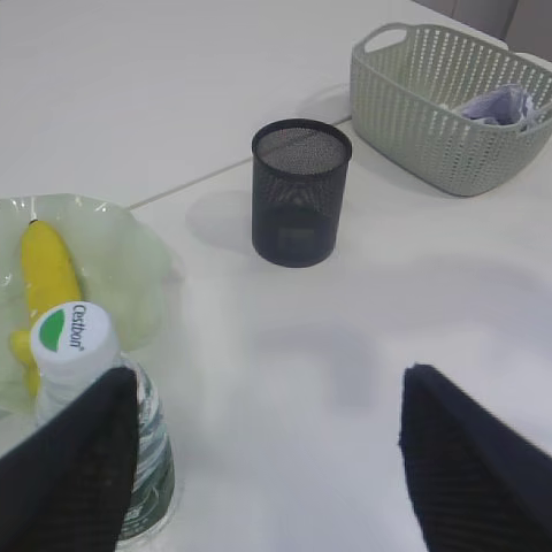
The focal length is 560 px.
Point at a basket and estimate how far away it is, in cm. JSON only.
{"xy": [431, 62], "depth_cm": 68.2}
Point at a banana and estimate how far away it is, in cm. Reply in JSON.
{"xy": [50, 278], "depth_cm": 43.0}
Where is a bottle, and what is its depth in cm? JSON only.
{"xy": [76, 347], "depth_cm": 22.2}
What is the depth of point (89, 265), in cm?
47.9
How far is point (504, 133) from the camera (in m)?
0.513
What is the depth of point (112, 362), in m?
0.236
